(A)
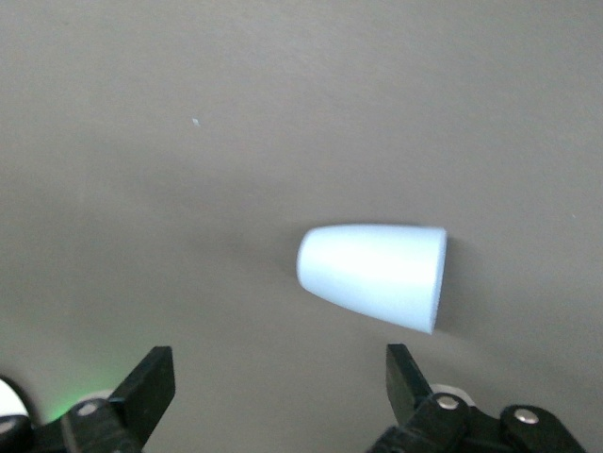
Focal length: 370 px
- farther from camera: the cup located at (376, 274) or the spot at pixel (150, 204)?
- The spot at pixel (150, 204)
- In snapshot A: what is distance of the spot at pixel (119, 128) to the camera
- Around 39.3 cm
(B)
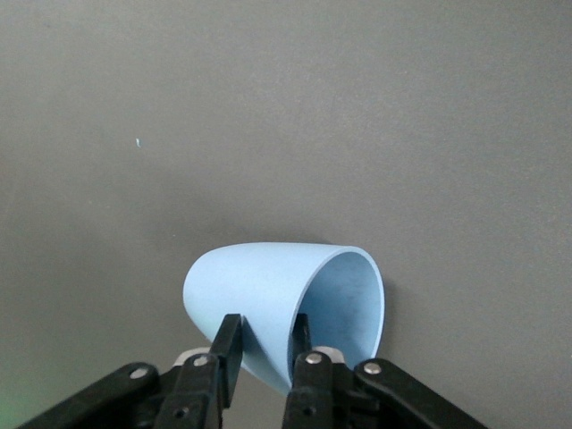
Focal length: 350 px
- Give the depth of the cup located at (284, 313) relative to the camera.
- Around 13.9 cm
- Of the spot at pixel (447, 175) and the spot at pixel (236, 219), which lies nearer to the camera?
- The spot at pixel (447, 175)
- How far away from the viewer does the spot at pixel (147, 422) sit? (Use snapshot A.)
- Around 12.8 cm
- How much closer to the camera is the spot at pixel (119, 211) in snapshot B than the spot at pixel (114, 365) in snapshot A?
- 15.4 cm
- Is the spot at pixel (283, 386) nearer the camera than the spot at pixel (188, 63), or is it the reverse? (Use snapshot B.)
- The spot at pixel (283, 386)
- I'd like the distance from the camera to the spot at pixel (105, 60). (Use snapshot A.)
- Around 38.3 cm
